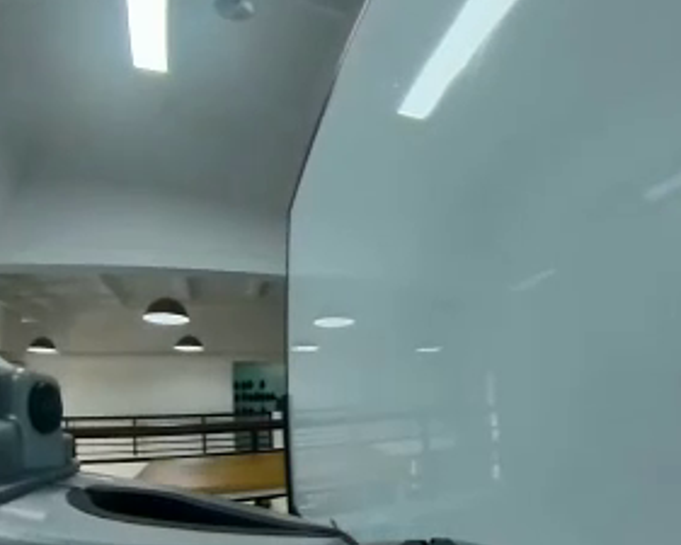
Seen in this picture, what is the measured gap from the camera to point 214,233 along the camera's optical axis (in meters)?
3.11

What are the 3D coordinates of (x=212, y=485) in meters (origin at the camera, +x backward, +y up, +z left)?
(-1.634, -1.010, 0.686)

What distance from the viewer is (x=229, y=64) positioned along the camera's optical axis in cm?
240.3

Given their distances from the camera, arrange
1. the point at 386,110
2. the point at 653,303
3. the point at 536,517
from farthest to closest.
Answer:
the point at 386,110, the point at 536,517, the point at 653,303

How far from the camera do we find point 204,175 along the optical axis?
123.17 inches

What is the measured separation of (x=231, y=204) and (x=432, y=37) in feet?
10.09

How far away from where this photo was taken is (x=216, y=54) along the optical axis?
2327 mm

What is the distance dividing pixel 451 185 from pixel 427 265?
7.1 centimetres

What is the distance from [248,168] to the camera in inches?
123.89

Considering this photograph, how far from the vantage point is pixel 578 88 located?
0.17m

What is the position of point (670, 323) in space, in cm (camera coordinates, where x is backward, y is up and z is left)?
(-10.8, -1.4, -12.8)

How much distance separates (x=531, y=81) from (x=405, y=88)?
0.21 metres

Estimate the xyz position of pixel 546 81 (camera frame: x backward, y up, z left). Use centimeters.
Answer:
(-19.4, 12.1, -11.5)

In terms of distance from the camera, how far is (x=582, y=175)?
0.538 ft

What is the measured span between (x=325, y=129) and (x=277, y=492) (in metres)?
1.61

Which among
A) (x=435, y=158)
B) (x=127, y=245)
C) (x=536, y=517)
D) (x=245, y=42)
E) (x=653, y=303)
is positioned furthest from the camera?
(x=127, y=245)

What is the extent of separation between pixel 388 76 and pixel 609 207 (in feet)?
1.24

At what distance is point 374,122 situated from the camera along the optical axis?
489mm

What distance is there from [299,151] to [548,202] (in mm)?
3105

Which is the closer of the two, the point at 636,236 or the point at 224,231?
the point at 636,236

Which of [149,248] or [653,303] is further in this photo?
[149,248]

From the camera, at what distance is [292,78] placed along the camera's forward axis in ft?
8.40

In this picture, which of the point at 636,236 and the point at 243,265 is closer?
the point at 636,236
